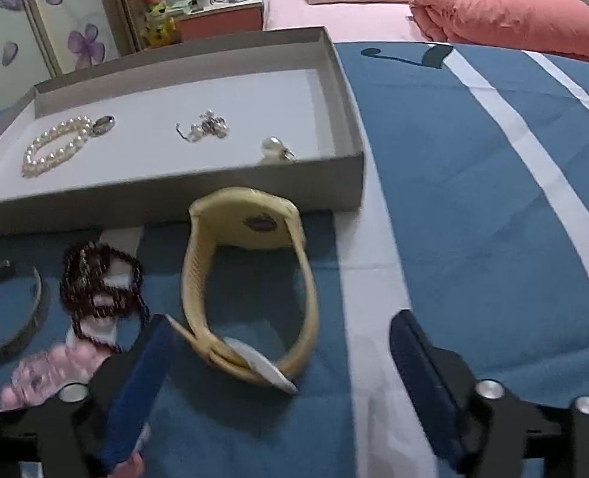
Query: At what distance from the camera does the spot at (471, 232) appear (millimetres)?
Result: 169 millimetres
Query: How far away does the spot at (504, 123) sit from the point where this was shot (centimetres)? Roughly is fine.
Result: 23 centimetres
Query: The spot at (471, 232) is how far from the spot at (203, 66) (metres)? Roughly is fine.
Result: 0.27 metres
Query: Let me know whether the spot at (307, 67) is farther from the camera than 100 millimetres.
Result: yes
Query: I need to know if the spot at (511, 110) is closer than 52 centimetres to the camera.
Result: yes
